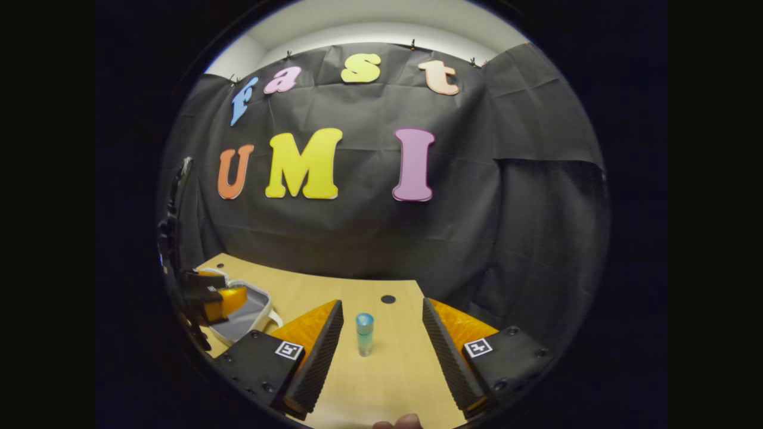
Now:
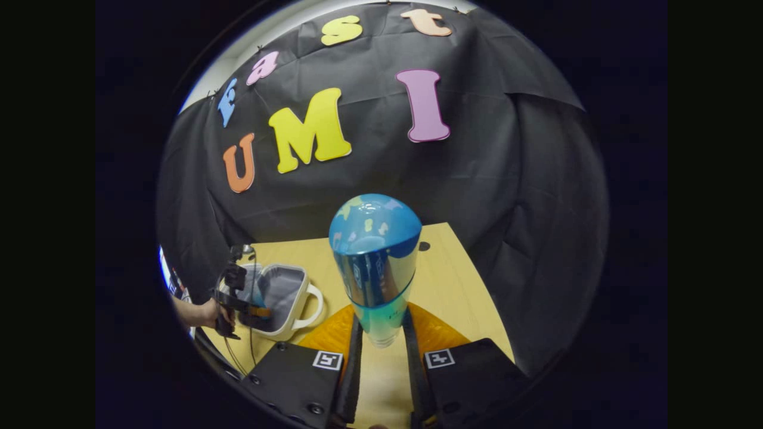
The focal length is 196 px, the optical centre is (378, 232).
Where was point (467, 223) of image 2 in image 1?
[435, 282]
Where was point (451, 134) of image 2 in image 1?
[433, 197]
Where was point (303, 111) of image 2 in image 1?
[303, 142]
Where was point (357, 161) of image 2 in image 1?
[341, 207]
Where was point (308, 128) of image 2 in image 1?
[303, 162]
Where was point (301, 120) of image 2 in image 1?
[299, 152]
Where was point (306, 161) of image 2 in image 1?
[293, 193]
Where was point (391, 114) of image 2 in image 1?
[382, 168]
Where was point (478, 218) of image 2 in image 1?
[448, 278]
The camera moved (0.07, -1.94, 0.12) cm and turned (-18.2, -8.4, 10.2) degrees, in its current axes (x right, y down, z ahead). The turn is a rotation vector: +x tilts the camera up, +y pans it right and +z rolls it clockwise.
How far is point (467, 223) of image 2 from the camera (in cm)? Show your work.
In image 1: (435, 282)
Lens distortion: too large to triangulate
Estimated depth ≈ 85.2 cm
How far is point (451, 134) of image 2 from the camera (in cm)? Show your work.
In image 1: (433, 197)
Lens distortion: too large to triangulate
Estimated depth ≈ 62.8 cm
